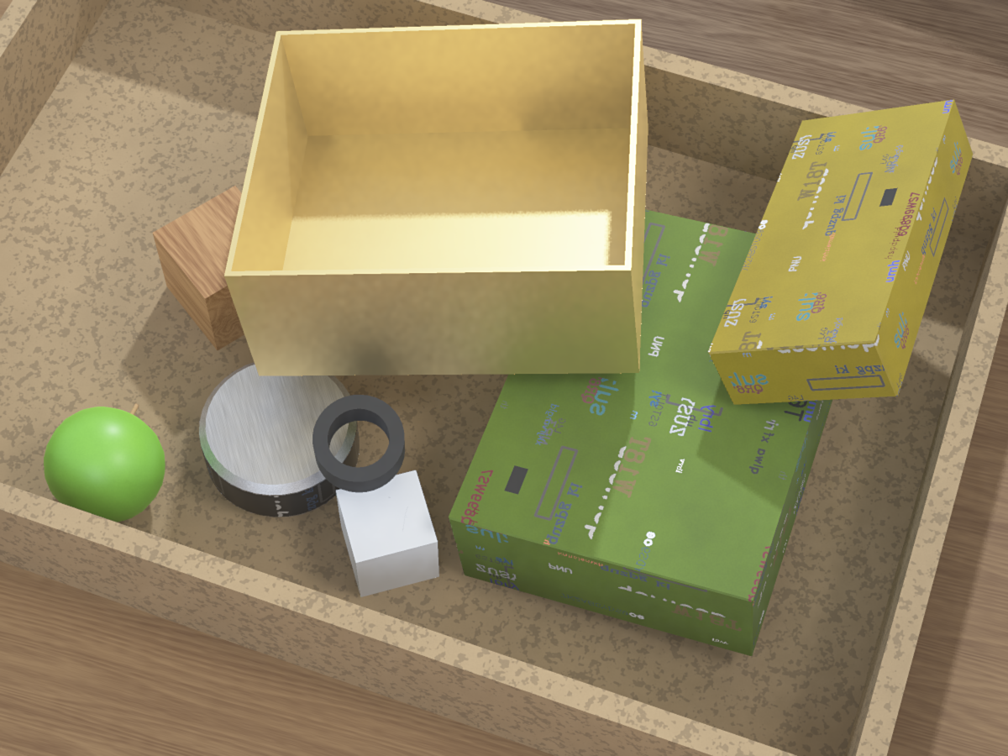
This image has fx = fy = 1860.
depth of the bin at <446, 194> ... 41 inches
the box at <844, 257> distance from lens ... 37 inches
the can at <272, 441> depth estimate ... 39 inches
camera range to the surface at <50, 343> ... 42 inches
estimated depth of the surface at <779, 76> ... 89 inches
